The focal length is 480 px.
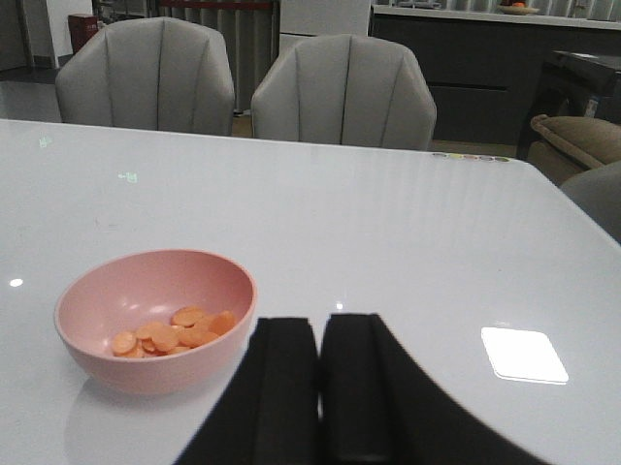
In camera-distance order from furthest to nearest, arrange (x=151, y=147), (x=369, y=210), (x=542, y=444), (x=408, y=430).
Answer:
(x=151, y=147) → (x=369, y=210) → (x=542, y=444) → (x=408, y=430)

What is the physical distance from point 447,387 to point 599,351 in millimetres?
151

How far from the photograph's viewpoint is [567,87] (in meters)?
1.86

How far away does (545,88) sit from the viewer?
2.02 m

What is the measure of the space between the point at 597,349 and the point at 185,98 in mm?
1212

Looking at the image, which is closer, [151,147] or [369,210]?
[369,210]

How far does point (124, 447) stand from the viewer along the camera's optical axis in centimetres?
29.4

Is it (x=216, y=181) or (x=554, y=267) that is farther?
(x=216, y=181)

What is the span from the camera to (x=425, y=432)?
7.1 cm

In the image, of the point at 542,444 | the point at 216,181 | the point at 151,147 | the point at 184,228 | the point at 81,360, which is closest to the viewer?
the point at 81,360

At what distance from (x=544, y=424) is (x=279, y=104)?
1.06 m

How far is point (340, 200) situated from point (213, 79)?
77.0 cm

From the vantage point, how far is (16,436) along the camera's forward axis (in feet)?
0.97

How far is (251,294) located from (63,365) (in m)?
0.15

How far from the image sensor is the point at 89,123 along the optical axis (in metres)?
1.34

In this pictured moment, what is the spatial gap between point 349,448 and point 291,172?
686 millimetres

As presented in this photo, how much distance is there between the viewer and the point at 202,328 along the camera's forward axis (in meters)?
0.37

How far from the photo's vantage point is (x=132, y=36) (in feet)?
4.44

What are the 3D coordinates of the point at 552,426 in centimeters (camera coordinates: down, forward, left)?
(14.1, 32.9, -16.7)

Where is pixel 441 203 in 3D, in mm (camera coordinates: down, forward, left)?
(-24, 675, -189)

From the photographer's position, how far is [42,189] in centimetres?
63.9

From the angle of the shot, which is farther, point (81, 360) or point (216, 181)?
point (216, 181)

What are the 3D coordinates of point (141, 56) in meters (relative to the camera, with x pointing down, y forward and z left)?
(-0.467, 1.366, 0.474)
